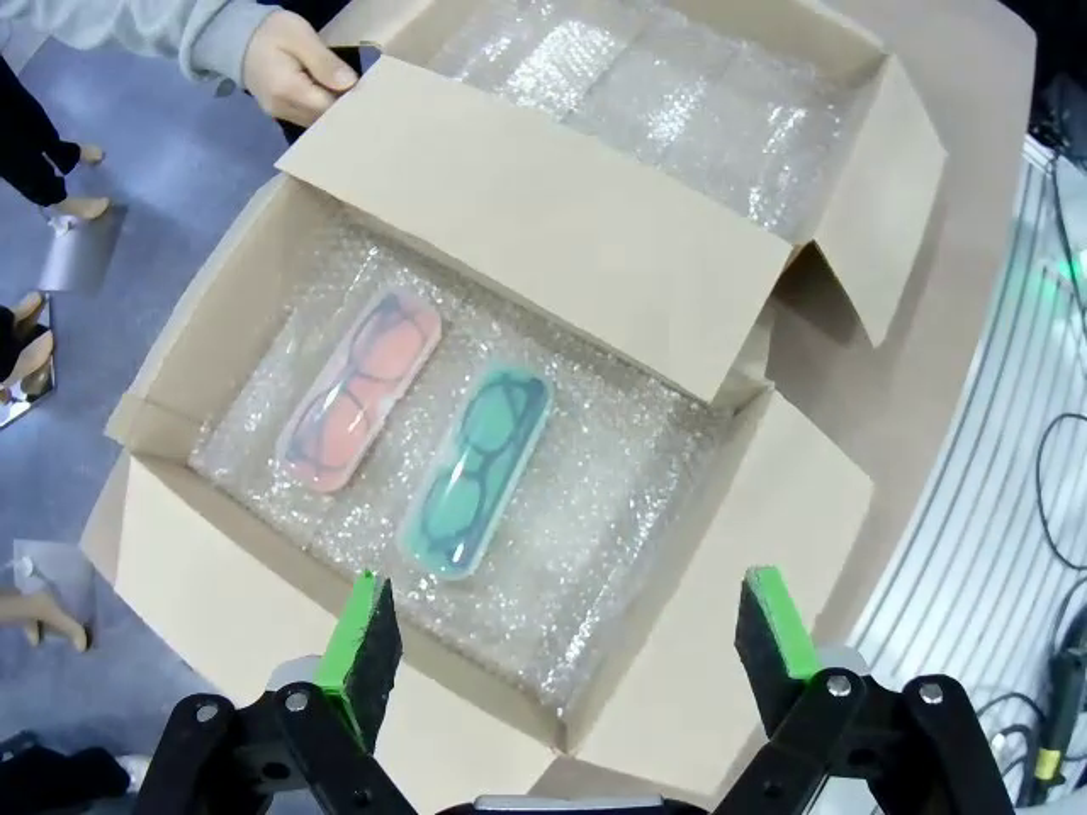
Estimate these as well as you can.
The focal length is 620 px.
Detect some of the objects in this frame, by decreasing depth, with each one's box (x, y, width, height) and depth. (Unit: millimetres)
- clear bubble wrap: [431, 0, 423, 243], 488 mm
- clear bubble wrap: [190, 204, 537, 511], 448 mm
- cardboard box: [87, 0, 856, 812], 398 mm

